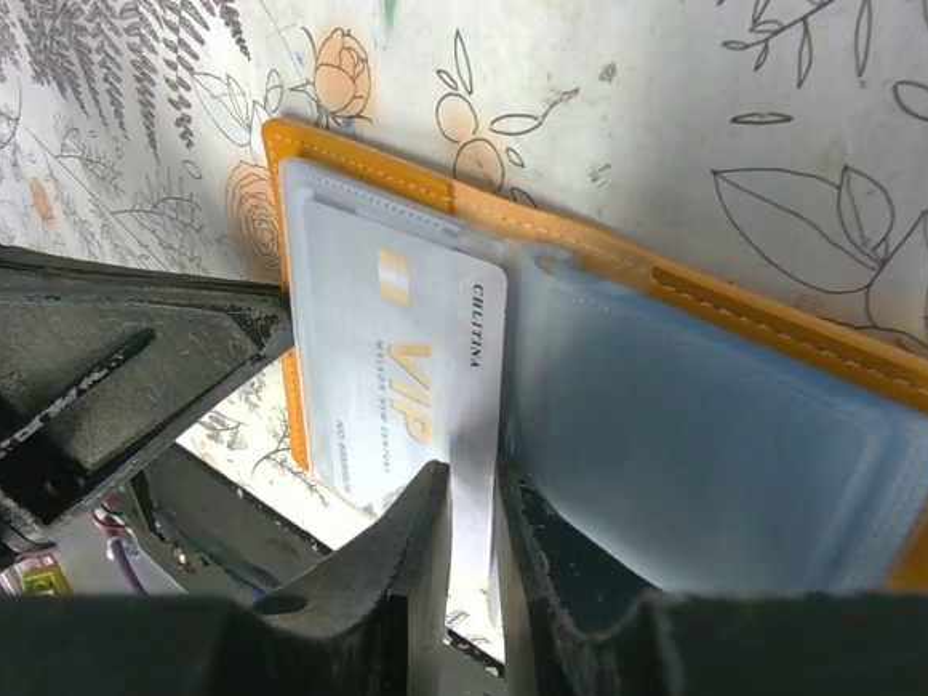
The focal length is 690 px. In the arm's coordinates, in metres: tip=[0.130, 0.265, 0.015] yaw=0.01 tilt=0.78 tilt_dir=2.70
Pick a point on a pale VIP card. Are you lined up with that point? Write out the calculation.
Pale VIP card: at (402, 303)
Spot straight below the gripper: (485, 467)
Gap right in the picture ≈ -0.022 m
Gap up in the picture ≈ 0.033 m
Picture right, in the arm's axes = (cos(yaw), sin(yaw)) = (cos(0.01), sin(0.01)) = (1.000, 0.010)
Picture up, in the arm's axes = (-sin(yaw), cos(yaw)) = (-0.010, 1.000)
Move = gap right × picture right + gap up × picture up = -0.022 × (1.000, 0.010) + 0.033 × (-0.010, 1.000) = (-0.022, 0.033) m
Target = tip + move = (0.130, 0.265) + (-0.022, 0.033) = (0.108, 0.298) m
Length of the move = √((-0.022)² + 0.033²) = 0.040 m
Lined up (within 0.02 m)? 0.040 ≥ 0.02, so no
